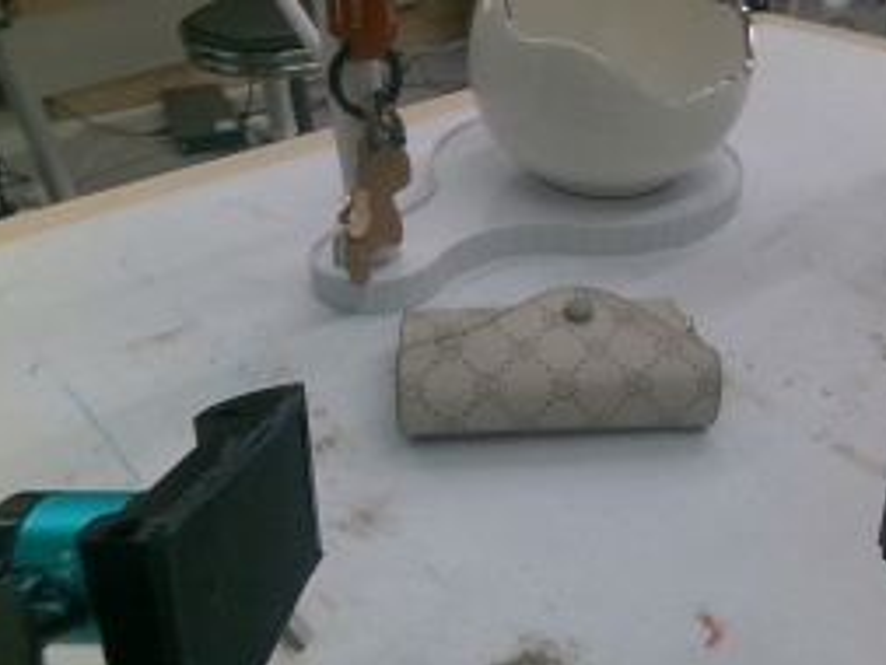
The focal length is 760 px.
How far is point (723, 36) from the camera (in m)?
0.38
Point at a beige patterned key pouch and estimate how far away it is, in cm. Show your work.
Position in the image: (576, 358)
Edge pixels: (399, 363), (714, 355)
Span in the image = sqrt((714 - 399)**2 + (363 - 355)**2) = 315 px
Real span ~ 10.4 cm
Depth = focal length * real span / span in the image = 760 * 10.4 / 315 = 25.1 cm
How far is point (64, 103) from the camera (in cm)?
207.2
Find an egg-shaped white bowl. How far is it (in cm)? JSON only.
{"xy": [607, 78], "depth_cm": 31.5}
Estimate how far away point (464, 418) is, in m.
0.25
